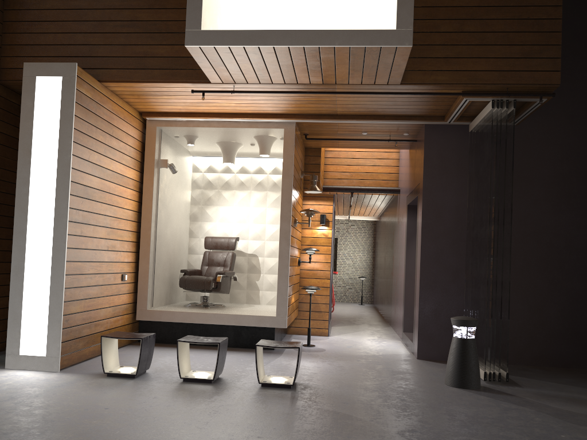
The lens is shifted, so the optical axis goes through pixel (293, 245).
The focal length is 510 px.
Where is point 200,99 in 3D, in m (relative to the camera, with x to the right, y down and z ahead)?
(-1.11, -1.74, 6.04)

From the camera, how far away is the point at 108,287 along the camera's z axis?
5987 mm

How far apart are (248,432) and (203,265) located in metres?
4.70

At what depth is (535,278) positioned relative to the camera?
6409 millimetres

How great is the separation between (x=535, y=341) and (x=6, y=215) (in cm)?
658

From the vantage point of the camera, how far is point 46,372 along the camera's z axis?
4.94m

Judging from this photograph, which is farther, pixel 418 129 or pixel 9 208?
pixel 418 129

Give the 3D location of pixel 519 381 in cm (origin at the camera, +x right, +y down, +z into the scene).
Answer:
(242, 146, 542)

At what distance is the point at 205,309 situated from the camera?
23.2 ft

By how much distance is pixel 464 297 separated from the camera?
649 centimetres

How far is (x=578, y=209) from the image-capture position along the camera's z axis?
6394mm

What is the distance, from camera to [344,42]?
14.4 feet

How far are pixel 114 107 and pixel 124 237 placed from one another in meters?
1.57

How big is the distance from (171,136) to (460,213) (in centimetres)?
415

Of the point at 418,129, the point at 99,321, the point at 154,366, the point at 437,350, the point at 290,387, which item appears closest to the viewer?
the point at 290,387

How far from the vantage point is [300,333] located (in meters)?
8.24

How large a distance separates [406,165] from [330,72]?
147 inches

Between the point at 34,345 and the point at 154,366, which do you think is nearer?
the point at 34,345

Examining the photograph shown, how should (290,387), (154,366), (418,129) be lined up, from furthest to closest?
(418,129) → (154,366) → (290,387)

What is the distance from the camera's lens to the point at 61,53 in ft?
18.5

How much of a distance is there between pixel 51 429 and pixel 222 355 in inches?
70.9

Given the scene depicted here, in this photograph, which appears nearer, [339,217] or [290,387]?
[290,387]

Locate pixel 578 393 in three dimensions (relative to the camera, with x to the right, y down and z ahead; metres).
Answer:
(2.79, 1.46, 4.98)
